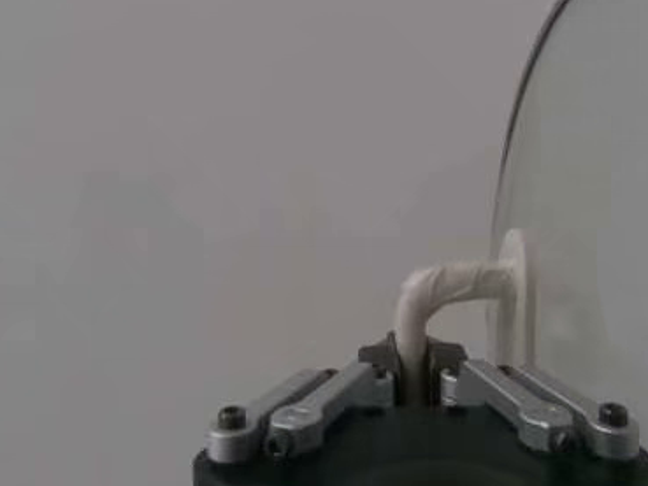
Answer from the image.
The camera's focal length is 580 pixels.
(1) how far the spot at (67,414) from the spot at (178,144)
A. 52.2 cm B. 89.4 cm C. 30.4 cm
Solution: C
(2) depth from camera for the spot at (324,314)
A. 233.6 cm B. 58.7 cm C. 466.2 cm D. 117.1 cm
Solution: B
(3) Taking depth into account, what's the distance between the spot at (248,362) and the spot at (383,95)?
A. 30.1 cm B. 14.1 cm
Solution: A
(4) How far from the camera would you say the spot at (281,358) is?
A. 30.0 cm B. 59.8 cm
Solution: B
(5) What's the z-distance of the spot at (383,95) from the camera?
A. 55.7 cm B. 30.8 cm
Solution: A
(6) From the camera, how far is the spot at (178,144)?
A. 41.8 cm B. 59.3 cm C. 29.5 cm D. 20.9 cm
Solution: B
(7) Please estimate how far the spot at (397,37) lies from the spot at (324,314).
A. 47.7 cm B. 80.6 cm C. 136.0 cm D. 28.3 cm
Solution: D
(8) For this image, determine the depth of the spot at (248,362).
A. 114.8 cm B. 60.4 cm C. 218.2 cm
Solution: B
